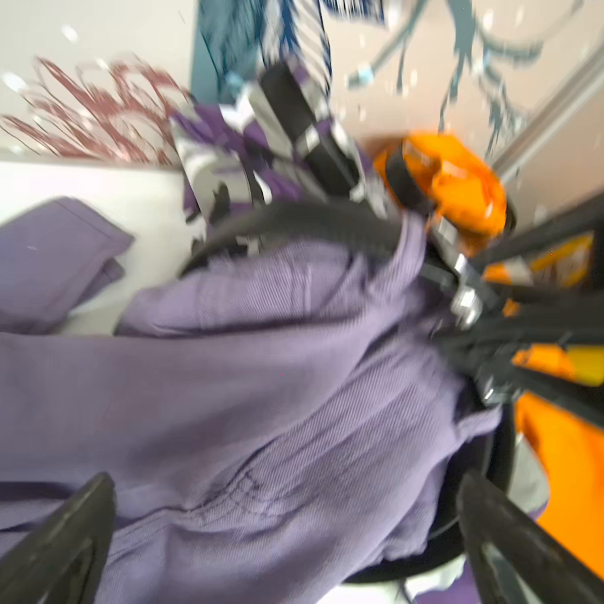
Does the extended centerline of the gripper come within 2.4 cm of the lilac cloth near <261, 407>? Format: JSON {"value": false}
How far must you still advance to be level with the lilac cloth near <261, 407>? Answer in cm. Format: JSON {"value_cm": 6.7}
